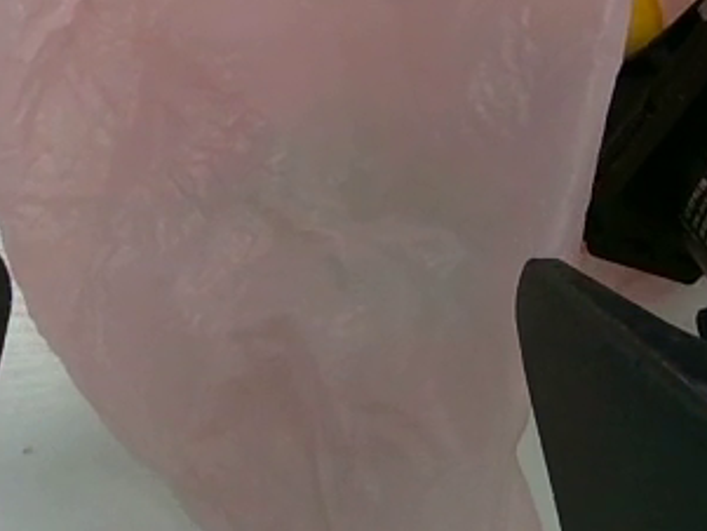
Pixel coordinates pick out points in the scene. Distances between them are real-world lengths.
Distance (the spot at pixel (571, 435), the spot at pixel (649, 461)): 1.1 inches.
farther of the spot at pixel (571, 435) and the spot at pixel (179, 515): The spot at pixel (179, 515).
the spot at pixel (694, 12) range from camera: 10.2 inches.
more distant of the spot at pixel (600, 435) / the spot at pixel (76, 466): The spot at pixel (76, 466).
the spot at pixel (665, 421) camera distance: 3.7 inches.
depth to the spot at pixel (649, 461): 3.9 inches.
